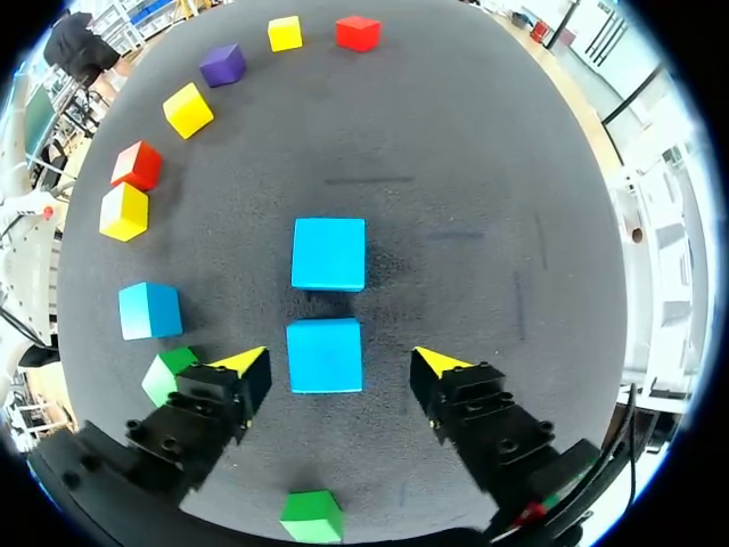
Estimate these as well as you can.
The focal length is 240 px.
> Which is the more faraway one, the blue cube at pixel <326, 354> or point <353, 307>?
point <353, 307>
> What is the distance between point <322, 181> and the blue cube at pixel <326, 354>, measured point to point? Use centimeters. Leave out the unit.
9.6
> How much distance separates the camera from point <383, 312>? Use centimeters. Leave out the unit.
12.5
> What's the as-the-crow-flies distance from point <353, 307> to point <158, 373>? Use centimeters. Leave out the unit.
11.4
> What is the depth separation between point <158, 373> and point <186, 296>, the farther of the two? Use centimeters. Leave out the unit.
3.7
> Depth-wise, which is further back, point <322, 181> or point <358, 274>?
point <322, 181>
